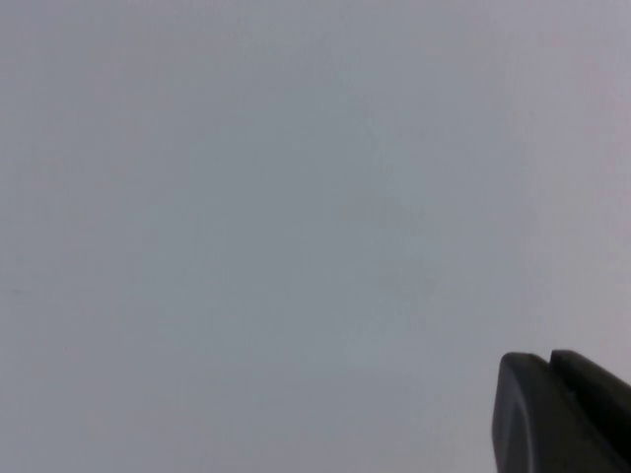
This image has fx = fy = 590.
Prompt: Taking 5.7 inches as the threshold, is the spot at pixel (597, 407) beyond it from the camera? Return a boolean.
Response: false

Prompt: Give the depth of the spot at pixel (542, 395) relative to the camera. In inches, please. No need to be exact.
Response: approximately 4 inches

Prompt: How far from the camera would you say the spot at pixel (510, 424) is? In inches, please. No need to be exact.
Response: approximately 4 inches

